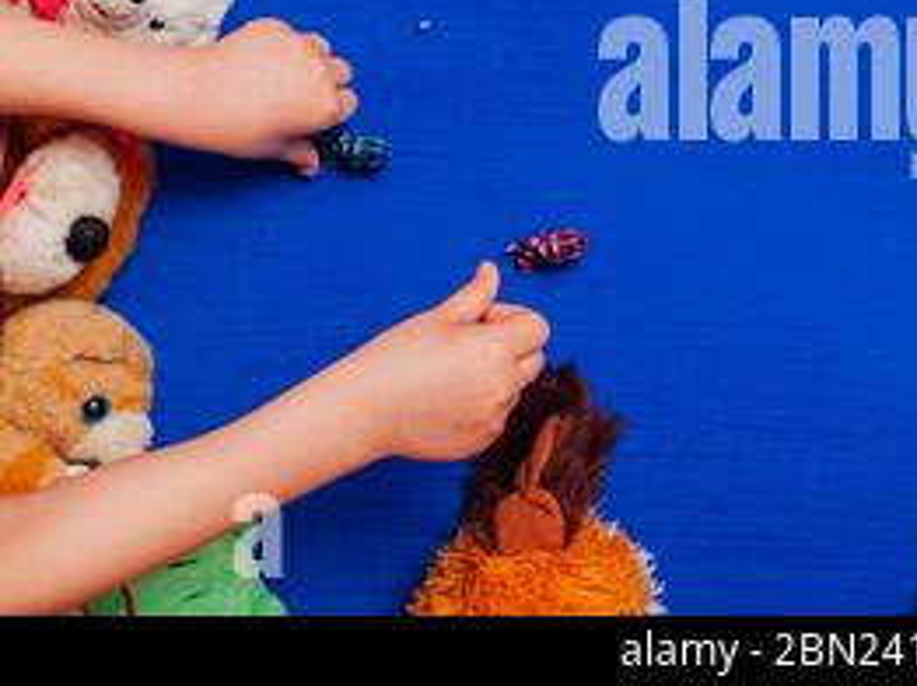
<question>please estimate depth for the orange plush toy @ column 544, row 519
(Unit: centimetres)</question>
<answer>about 160.5 centimetres</answer>
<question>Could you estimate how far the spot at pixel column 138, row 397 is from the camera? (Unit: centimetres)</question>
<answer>about 167.1 centimetres</answer>
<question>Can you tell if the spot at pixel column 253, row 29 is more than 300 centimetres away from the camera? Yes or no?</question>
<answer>no</answer>
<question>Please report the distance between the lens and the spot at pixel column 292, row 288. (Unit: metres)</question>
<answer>about 1.701 metres</answer>
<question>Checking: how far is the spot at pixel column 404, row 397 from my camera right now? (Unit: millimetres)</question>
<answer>about 1583 millimetres</answer>
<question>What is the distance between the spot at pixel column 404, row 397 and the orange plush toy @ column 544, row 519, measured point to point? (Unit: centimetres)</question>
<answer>about 9.1 centimetres</answer>
